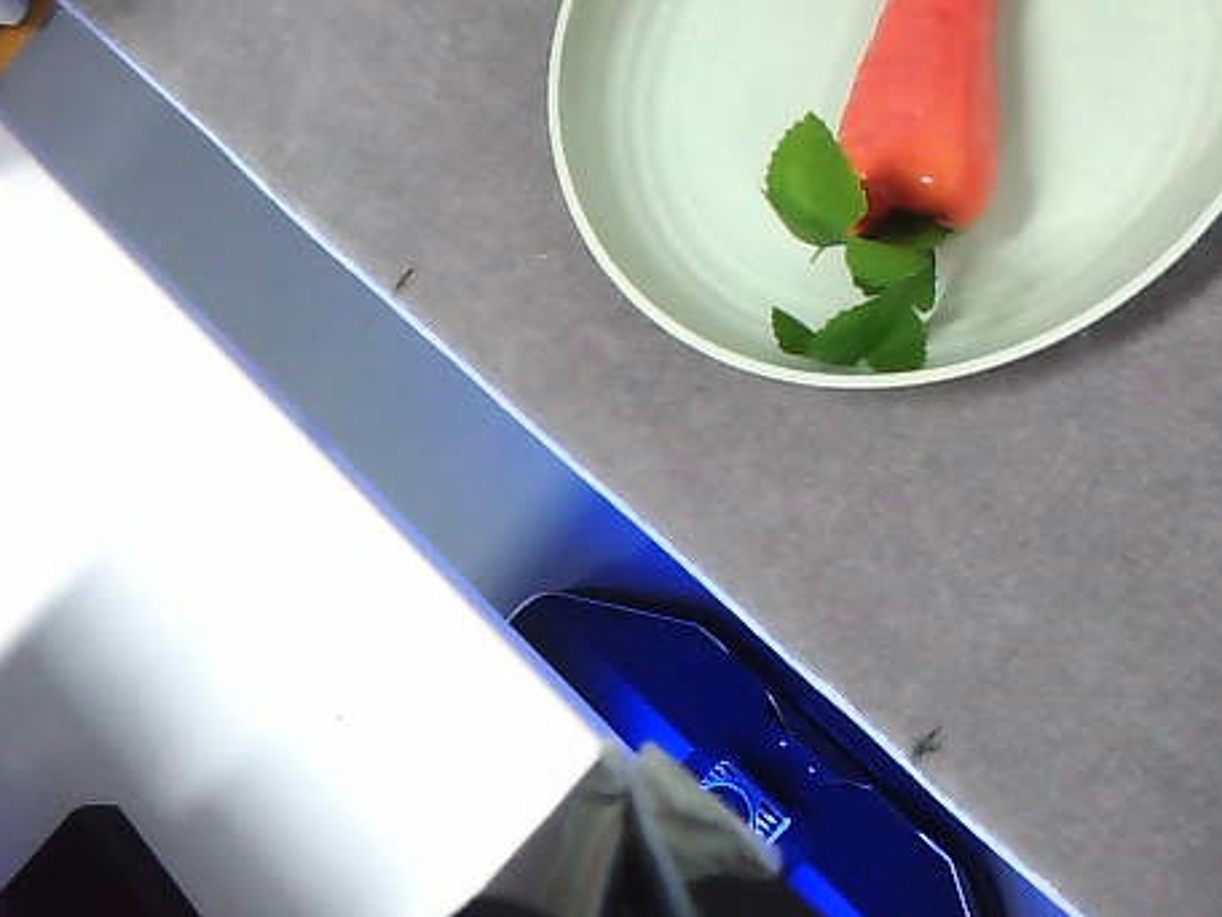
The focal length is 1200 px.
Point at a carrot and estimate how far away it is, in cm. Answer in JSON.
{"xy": [917, 132], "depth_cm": 30.4}
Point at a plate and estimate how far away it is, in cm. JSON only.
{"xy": [708, 25], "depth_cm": 37.2}
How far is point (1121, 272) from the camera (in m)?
0.307
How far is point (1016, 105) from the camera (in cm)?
33.7
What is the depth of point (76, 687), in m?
0.416
